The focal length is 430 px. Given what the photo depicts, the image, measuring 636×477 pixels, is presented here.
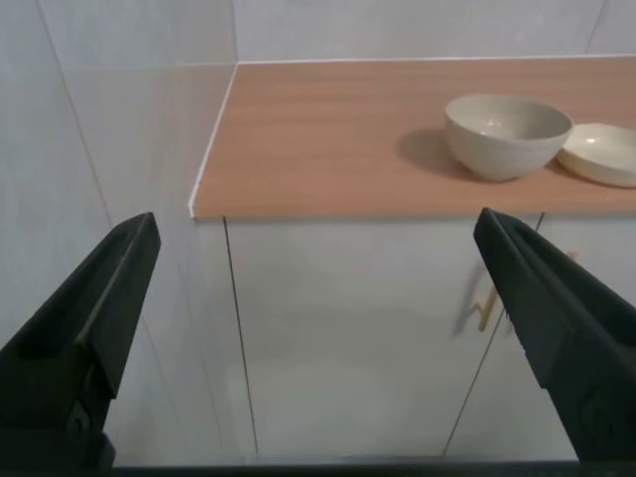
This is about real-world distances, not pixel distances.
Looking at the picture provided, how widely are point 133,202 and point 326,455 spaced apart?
2.669 feet

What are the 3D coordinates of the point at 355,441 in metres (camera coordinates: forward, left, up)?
(0.901, -0.078, -0.428)

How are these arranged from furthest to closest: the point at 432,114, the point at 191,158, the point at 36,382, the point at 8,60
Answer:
1. the point at 432,114
2. the point at 191,158
3. the point at 8,60
4. the point at 36,382

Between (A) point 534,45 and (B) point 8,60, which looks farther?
(A) point 534,45

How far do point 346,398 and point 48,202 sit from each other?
26.15 inches

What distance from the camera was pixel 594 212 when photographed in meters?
0.508

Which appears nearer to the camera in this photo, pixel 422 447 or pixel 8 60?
pixel 8 60

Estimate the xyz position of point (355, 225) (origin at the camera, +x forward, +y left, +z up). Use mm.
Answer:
(511, -43, 15)

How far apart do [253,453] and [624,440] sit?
966 mm

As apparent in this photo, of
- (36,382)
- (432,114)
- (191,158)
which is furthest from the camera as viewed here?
(432,114)

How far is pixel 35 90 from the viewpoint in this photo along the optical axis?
0.637 feet

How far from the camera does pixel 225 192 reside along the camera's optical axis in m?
0.482

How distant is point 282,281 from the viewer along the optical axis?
56.2cm

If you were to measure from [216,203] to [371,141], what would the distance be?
0.259 meters

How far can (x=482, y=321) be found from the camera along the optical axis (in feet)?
2.052

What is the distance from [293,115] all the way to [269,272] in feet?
0.910

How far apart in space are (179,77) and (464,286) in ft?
1.448

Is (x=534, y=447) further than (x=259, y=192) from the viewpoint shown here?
Yes

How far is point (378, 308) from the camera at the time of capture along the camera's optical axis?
0.611m

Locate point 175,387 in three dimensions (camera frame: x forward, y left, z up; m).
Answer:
(0.416, 0.143, -0.149)

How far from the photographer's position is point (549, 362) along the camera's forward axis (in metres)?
0.095

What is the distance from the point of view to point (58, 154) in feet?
0.706

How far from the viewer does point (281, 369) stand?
2.274ft
